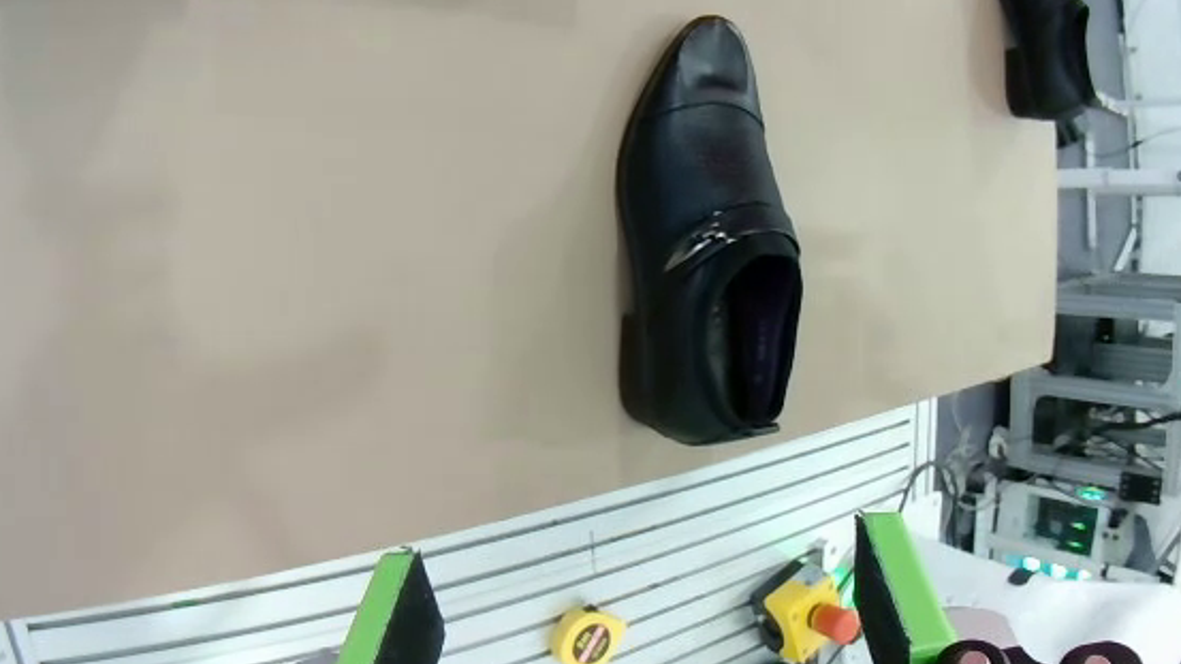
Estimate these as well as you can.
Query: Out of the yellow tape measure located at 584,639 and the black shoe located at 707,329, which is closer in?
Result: The black shoe.
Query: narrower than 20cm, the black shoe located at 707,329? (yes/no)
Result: Yes.
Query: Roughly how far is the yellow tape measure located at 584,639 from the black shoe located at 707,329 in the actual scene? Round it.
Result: About 0.36m.
